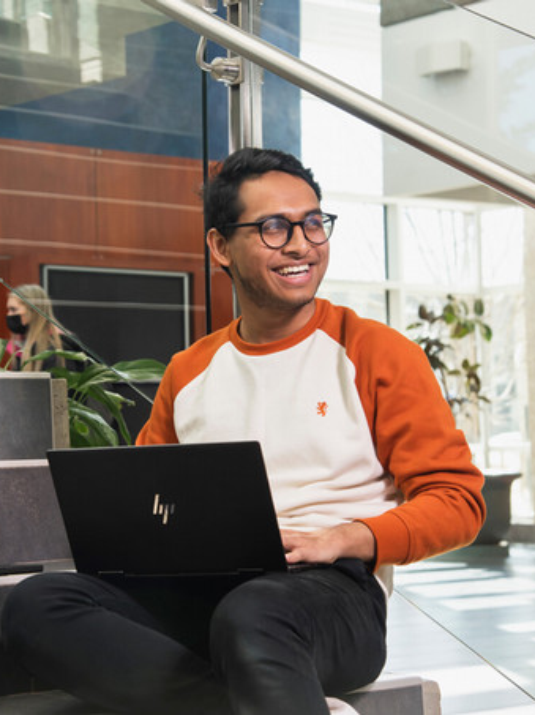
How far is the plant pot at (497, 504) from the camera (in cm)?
243.9
